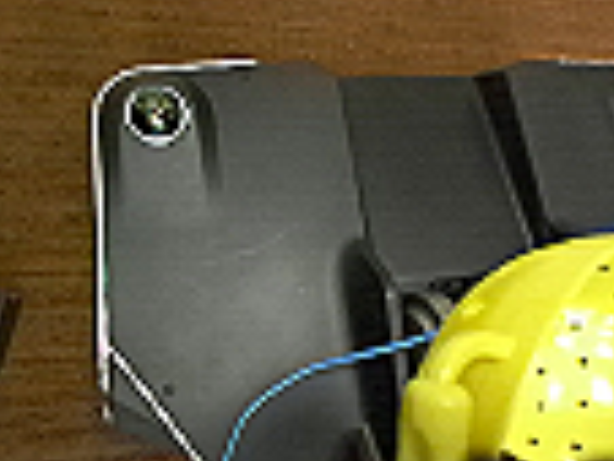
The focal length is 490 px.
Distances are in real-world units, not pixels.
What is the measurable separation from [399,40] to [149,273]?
562 mm

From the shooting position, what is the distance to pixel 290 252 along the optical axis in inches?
16.94

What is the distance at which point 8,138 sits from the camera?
0.650 meters

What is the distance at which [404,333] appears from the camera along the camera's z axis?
14.97 inches

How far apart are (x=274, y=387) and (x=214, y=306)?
0.268ft

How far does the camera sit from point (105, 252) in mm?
406

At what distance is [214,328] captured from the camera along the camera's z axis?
400 mm

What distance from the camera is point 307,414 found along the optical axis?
38.7cm

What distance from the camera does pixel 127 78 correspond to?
0.446 m

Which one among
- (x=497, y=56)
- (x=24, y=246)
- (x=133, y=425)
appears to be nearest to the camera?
(x=133, y=425)

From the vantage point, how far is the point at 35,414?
0.606 metres

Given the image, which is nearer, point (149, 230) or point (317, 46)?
point (149, 230)

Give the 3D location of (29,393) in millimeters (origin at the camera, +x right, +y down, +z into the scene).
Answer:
(-342, 202, 614)

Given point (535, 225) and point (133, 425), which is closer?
point (133, 425)

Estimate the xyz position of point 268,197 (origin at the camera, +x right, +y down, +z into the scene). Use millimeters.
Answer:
(-34, -29, 443)

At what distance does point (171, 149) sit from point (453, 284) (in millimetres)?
287

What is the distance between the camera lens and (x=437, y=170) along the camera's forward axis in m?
0.517

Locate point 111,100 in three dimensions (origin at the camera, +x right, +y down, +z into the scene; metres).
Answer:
(-0.171, -0.114, 0.437)

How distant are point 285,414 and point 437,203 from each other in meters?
0.259

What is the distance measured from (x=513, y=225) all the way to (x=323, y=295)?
23.0cm

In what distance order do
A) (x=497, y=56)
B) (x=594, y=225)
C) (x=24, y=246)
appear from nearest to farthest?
(x=594, y=225), (x=24, y=246), (x=497, y=56)

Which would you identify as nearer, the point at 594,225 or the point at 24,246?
the point at 594,225

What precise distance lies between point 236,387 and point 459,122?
1.201ft
